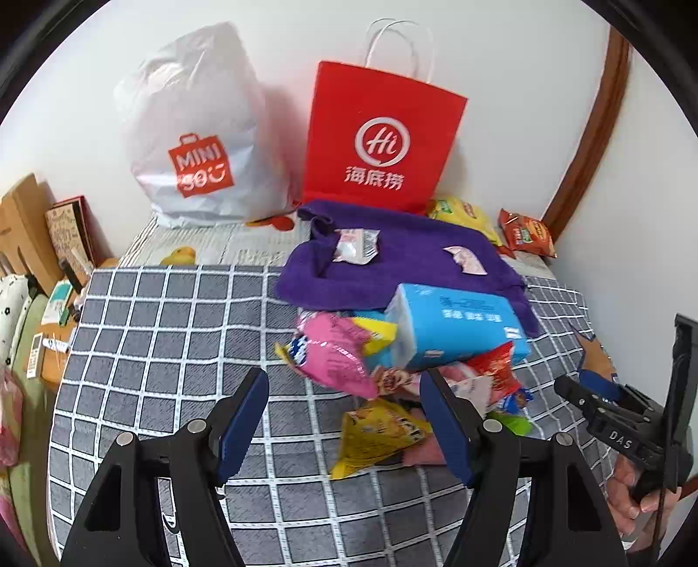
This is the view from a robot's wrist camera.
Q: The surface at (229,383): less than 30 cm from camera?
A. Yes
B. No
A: A
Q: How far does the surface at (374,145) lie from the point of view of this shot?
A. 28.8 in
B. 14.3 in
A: B
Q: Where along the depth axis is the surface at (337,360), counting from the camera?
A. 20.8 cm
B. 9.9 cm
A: A
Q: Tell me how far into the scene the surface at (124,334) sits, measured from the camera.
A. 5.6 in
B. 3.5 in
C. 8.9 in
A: C
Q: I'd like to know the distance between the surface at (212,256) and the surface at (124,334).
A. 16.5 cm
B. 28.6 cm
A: A
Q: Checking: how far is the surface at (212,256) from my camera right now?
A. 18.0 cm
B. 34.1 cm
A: B
